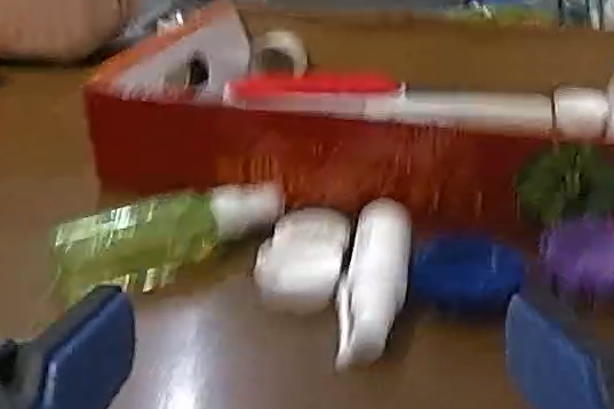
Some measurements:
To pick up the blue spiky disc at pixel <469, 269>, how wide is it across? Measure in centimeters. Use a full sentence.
The physical width of the blue spiky disc at pixel <469, 269> comes out to 5.3 centimeters.
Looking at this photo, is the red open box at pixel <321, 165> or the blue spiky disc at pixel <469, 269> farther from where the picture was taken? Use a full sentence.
In this photo, of the red open box at pixel <321, 165> and the blue spiky disc at pixel <469, 269>, the more distant one is the red open box.
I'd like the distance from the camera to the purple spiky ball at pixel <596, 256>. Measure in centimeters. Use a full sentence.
Seen from the camera, the purple spiky ball at pixel <596, 256> lies at a depth of 39.5 centimeters.
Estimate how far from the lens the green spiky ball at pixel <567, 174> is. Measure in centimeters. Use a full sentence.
In camera coordinates, the green spiky ball at pixel <567, 174> has a depth of 42.4 centimeters.
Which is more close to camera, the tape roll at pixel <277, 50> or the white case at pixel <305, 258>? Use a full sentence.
Of the tape roll at pixel <277, 50> and the white case at pixel <305, 258>, the shallower in depth is the white case.
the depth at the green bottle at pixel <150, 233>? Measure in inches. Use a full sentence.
In this image, the depth of the green bottle at pixel <150, 233> is roughly 16.6 inches.
